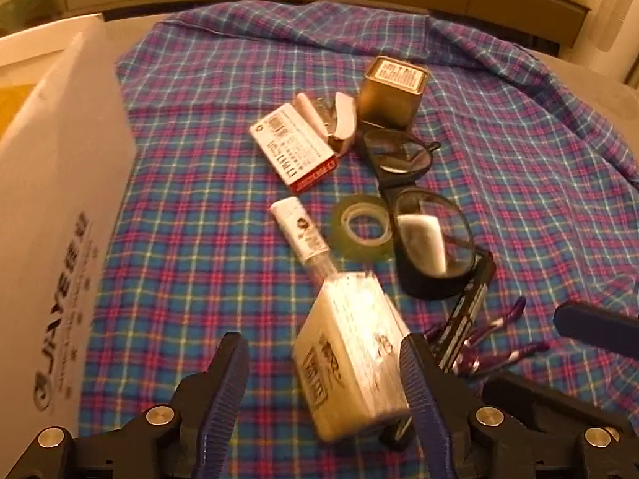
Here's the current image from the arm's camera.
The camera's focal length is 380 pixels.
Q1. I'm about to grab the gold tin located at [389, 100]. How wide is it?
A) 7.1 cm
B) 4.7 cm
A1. B

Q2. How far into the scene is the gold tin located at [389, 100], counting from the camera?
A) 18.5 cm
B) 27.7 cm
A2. B

